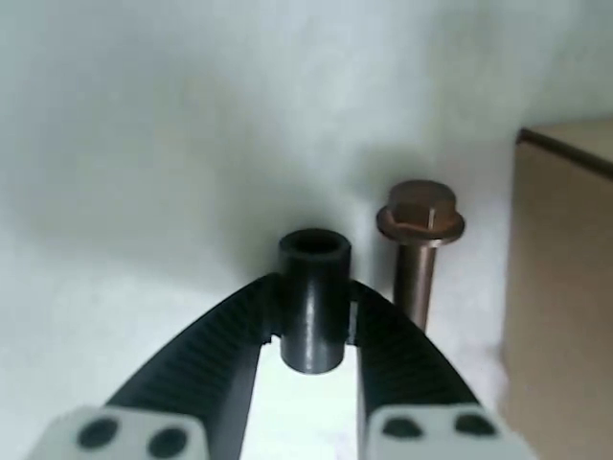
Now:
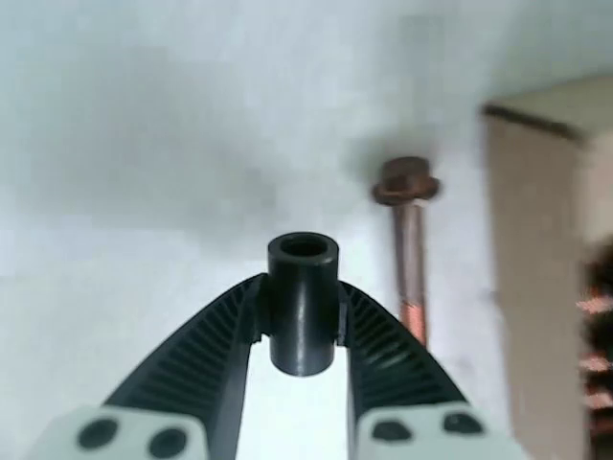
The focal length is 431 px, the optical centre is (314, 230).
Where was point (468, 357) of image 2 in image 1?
hidden
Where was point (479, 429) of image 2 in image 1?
on the gripper
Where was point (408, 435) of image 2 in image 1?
on the gripper
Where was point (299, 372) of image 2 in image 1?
moved
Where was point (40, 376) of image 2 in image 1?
out of view
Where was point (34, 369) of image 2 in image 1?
out of view
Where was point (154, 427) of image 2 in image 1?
on the gripper
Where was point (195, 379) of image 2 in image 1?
on the gripper
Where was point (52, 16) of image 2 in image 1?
out of view
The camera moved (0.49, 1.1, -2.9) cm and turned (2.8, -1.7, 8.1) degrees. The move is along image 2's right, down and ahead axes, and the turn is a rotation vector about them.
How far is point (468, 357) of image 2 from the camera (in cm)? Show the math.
Match in image 1: hidden, so can't triangulate
Depth by eye: about 16.5 cm
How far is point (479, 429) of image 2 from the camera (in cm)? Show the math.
Match in image 1: it moves with the camera, so can't triangulate
Depth by eye: about 7.7 cm
